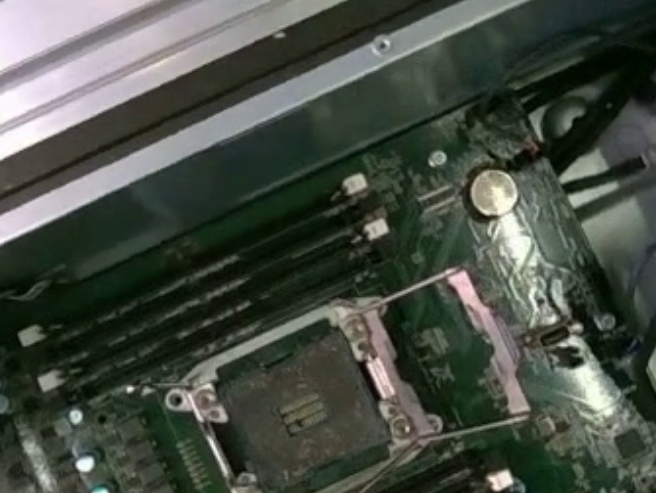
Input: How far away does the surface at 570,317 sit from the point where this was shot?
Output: Somewhere near 34.1 cm.
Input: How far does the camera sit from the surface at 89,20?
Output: Maybe 36.3 cm.
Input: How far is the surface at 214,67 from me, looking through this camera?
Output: 18.9 cm.
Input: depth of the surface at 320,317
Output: It's roughly 33.1 cm from the lens.
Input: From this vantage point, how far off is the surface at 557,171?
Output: 35.9 cm from the camera.
